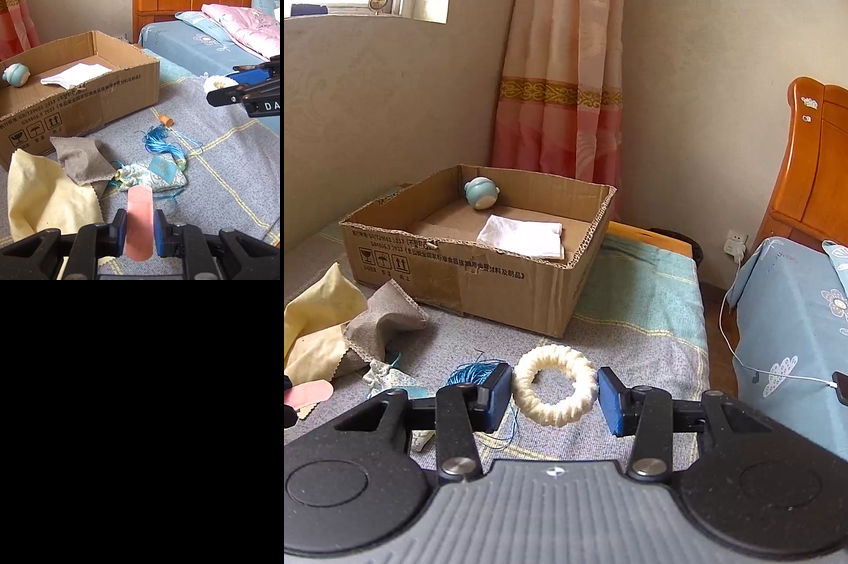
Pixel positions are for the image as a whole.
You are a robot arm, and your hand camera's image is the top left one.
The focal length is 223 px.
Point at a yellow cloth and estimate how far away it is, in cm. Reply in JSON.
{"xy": [45, 197], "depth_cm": 21.7}
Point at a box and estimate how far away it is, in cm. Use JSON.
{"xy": [72, 105], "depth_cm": 25.5}
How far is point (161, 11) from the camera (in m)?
1.064
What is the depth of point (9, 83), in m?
0.389
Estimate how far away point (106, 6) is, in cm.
106.1
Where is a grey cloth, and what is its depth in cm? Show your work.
Pixel: (83, 161)
Edges: (65, 172), (102, 154)
Size in pixels = √((102 - 65)² + (172 - 154)²) = 41 px
Physical size ≈ 4.5 cm
Distance = focal length × physical size / size in pixels = 223 × 4.5 / 41 = 24.5 cm
